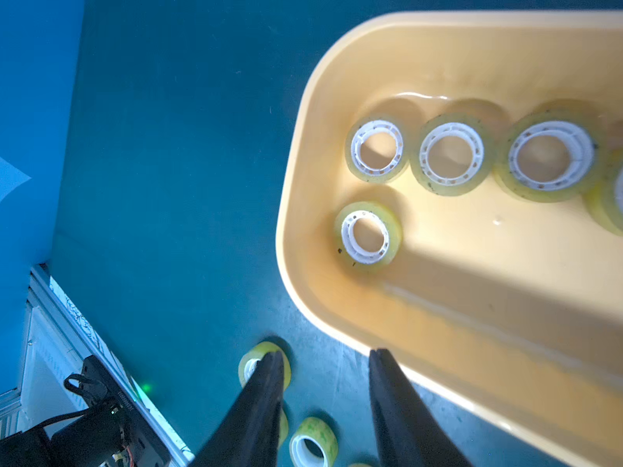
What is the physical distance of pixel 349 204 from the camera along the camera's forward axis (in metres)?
0.192

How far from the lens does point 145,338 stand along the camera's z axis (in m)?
0.351

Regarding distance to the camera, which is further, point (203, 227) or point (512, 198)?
point (203, 227)

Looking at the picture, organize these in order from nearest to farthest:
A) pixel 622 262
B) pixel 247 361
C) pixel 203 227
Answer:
pixel 622 262
pixel 247 361
pixel 203 227

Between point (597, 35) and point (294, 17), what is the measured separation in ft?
0.643

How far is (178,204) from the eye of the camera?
29.9 centimetres

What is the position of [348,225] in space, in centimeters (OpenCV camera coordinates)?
(2.7, -0.6, 18.8)

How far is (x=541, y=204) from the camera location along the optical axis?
5.92 inches

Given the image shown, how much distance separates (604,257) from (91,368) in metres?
0.589

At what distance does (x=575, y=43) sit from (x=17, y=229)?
660 millimetres

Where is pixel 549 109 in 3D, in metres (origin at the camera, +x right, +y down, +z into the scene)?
(0.125, -0.060, 0.132)

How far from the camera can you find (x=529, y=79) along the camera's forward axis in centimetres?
13.1

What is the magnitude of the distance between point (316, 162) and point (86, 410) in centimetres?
46.3

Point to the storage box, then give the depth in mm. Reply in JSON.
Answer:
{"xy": [294, 162], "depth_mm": 146}

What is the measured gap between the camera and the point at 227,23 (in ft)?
0.802

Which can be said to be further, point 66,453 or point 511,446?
point 66,453

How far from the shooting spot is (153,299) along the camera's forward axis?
336mm

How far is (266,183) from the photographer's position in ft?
0.793
